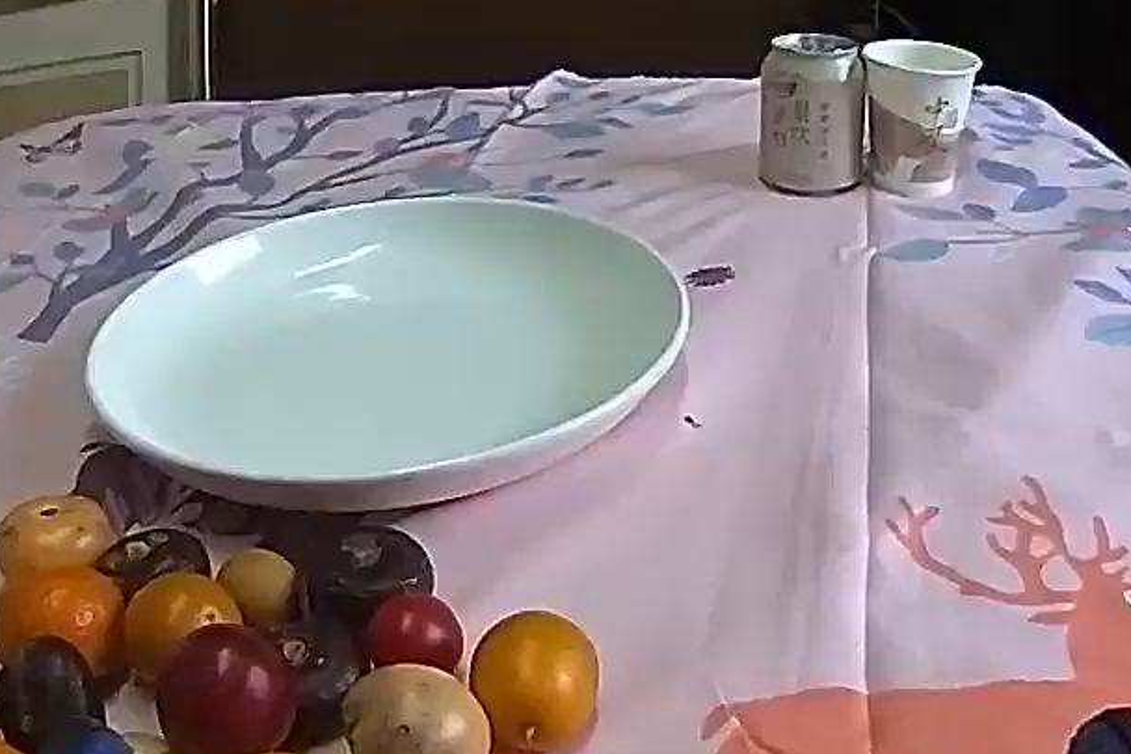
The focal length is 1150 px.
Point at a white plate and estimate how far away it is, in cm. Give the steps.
Location: (389, 354)
Edges: (86, 383), (686, 328)
Size in pixels = √((686 - 86)² + (383 - 328)²) = 603 px
True size ≈ 25.0 cm
Depth = focal length · true size / size in pixels = 1150 · 25.0 / 603 = 47.7 cm
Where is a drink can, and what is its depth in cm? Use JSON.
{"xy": [811, 69], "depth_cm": 65.5}
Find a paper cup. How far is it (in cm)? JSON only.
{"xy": [916, 77], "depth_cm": 63.7}
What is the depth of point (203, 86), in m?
1.397
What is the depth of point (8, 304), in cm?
58.0
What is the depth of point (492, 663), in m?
0.307
